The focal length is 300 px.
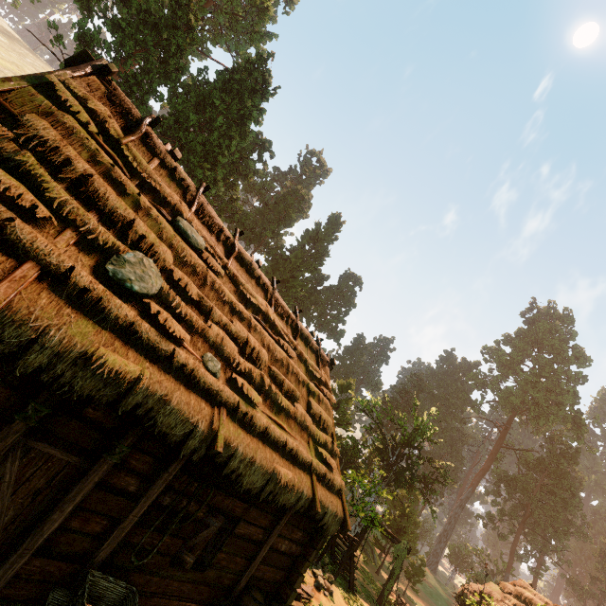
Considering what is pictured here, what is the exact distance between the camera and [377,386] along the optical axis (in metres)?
63.9

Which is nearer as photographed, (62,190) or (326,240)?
(62,190)

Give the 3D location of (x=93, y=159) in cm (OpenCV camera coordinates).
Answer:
(-393, -269, 568)

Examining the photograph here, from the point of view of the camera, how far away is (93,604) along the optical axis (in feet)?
16.0

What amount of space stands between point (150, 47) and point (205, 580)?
1336 inches

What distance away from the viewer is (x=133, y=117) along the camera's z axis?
727 cm

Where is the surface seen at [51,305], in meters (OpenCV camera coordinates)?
(-3.39, 0.03, 4.09)

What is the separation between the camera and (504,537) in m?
43.5

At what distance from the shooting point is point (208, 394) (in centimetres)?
620

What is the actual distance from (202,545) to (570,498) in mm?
63730

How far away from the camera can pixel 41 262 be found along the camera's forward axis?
4.10 metres

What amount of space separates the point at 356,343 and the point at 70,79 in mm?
62780

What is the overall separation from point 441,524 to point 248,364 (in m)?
94.8

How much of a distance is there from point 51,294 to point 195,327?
2.64 metres

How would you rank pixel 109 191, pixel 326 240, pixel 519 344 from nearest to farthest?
pixel 109 191
pixel 326 240
pixel 519 344

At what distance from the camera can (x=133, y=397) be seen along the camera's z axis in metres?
4.80

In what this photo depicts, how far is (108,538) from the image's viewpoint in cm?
524

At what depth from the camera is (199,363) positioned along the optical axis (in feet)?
20.2

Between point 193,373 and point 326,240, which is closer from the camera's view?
point 193,373

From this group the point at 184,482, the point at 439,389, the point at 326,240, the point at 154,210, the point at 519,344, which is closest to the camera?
the point at 184,482

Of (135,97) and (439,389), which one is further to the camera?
(439,389)

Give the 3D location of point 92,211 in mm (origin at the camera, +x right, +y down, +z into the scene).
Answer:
(-3694, -1602, 5312)

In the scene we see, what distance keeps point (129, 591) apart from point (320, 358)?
9123 mm
